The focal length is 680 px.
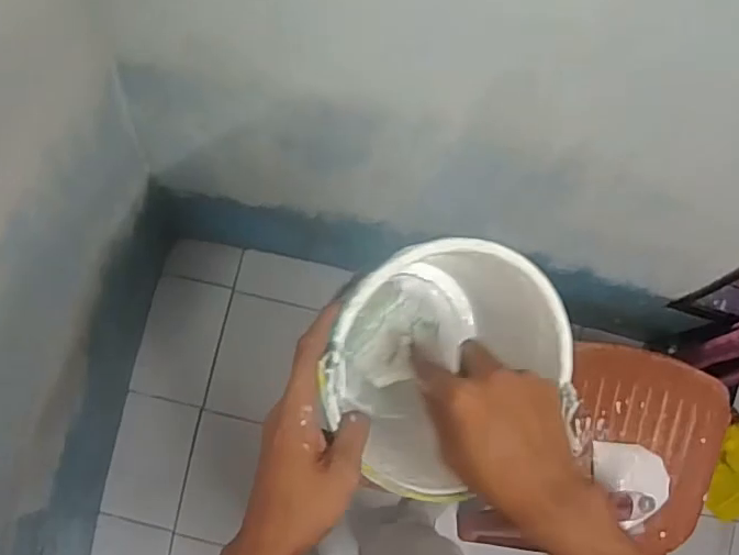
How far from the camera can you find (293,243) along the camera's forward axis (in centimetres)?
153.9

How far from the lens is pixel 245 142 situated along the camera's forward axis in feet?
3.694

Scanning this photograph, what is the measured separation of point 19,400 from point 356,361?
23.01 inches

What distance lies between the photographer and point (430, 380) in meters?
0.452

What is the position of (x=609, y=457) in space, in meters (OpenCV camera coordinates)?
(0.447, 0.323, 1.168)

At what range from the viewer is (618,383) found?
3.941 ft

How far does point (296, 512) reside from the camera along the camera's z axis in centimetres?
39.1

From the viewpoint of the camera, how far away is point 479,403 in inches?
16.02

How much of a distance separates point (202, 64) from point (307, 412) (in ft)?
2.221

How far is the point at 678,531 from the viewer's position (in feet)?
3.719

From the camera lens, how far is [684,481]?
1.174 meters

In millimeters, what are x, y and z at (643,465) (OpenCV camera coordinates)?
(513, 337, 1150)

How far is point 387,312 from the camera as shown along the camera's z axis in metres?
0.526

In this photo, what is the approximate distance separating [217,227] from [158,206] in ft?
0.616

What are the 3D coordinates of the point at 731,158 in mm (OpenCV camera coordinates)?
(507, -181, 847)

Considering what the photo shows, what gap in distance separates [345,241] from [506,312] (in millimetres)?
1006
